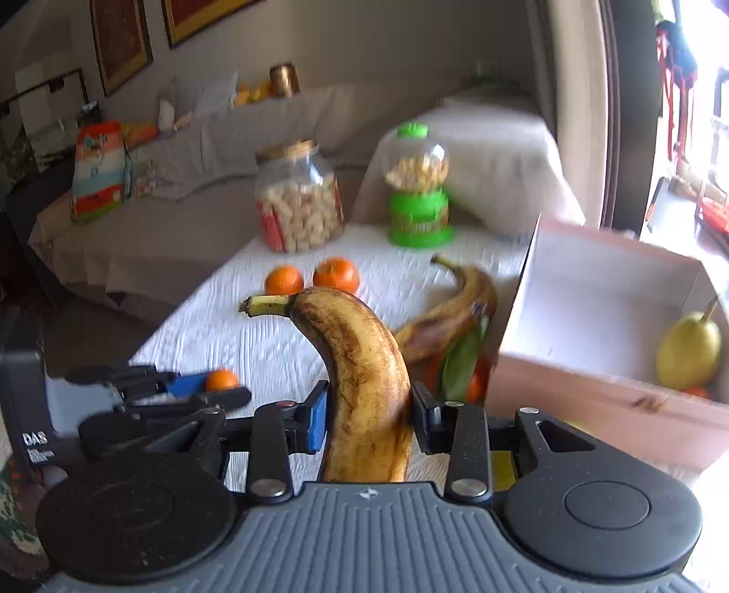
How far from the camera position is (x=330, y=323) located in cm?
13.7

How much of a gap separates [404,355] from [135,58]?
2.452m

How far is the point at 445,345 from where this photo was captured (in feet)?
0.785

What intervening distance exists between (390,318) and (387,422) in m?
0.218

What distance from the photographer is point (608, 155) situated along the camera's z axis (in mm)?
458

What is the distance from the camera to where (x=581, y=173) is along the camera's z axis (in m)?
0.487

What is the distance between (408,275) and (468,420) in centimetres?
30.1

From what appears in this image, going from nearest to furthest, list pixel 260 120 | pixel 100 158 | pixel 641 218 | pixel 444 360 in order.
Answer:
pixel 444 360
pixel 641 218
pixel 260 120
pixel 100 158

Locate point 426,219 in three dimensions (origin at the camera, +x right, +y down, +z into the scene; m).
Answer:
(0.071, -0.107, 0.402)

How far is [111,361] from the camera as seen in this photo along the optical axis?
110.3 cm

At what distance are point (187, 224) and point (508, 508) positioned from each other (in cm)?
111.9

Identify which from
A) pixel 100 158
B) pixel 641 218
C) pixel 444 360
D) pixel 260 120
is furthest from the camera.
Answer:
pixel 100 158

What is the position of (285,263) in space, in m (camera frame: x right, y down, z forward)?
(-0.110, -0.057, 0.444)

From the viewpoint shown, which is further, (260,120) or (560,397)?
(260,120)

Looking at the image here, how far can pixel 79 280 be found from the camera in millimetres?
1323

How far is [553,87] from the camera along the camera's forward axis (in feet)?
1.452

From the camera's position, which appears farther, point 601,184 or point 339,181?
point 339,181

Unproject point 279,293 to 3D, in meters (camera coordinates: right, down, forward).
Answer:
(-0.094, -0.014, 0.352)

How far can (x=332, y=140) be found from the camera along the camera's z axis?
1.082 metres

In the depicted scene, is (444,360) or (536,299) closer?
(444,360)

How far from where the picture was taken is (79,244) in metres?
1.163

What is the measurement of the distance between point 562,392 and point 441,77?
103.2 cm

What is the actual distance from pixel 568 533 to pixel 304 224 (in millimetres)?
442
